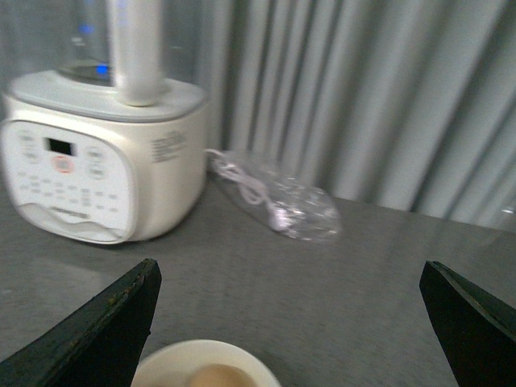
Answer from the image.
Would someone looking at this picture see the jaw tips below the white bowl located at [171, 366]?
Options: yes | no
no
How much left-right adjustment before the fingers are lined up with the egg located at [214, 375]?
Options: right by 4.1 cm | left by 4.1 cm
left by 4.1 cm
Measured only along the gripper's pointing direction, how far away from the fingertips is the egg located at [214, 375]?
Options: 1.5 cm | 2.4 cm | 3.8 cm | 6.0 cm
6.0 cm
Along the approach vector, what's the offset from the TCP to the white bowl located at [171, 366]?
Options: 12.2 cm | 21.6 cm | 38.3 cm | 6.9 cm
6.9 cm
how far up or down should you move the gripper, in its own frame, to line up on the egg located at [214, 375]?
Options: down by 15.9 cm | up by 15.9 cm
down by 15.9 cm
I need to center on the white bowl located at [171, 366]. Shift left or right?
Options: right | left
left
